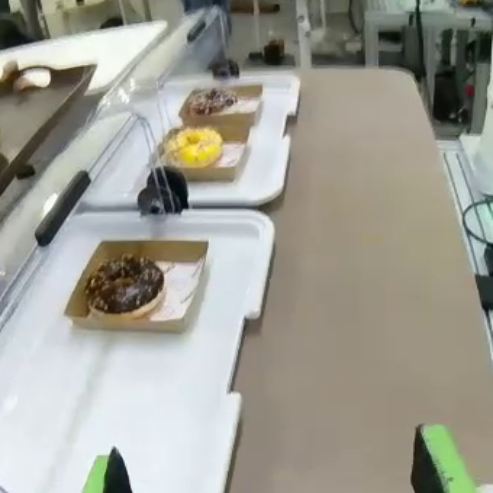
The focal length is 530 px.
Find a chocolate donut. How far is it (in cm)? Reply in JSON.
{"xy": [123, 284], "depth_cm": 58.3}
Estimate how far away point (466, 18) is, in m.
1.825
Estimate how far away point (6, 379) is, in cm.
54.0
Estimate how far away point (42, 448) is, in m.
0.472
